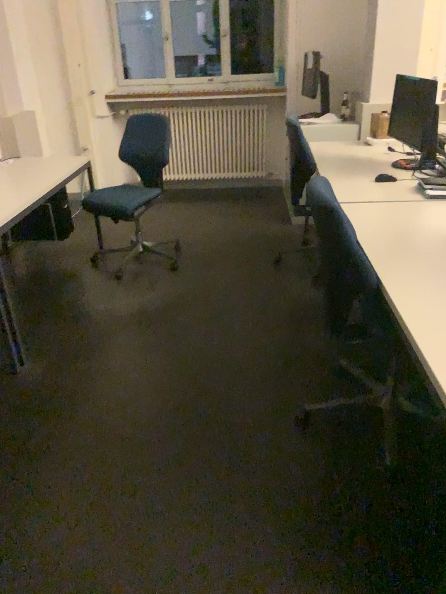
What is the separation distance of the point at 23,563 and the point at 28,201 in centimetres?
175

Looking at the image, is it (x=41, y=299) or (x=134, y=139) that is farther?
(x=134, y=139)

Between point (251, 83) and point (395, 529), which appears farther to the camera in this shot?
point (251, 83)

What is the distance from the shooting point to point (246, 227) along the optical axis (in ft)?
13.9

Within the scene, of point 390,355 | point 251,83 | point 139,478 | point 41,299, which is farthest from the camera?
point 251,83

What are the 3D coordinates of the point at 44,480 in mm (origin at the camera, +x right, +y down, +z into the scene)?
(-655, 700, 1821)

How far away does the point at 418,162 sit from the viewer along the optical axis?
9.32 ft

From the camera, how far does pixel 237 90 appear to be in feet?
16.0

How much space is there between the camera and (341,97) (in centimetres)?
475

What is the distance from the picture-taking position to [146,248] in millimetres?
3775

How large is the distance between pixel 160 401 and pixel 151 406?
48 mm

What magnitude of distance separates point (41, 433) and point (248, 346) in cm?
108

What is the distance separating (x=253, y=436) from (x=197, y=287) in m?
1.40

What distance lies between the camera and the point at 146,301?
306cm

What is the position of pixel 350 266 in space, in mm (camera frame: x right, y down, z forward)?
(427, -79, 1639)

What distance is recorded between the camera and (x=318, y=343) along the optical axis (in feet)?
8.43

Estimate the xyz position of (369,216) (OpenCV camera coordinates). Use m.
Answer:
(0.63, -0.32, 2.13)

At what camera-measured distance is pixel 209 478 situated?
180 centimetres

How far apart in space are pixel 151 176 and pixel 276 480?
234 centimetres

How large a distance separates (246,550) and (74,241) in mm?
3101

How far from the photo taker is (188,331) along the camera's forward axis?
273 cm

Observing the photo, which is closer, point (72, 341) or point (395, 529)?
point (395, 529)

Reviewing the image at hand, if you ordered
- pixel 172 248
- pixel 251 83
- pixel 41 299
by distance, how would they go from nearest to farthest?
pixel 41 299 → pixel 172 248 → pixel 251 83
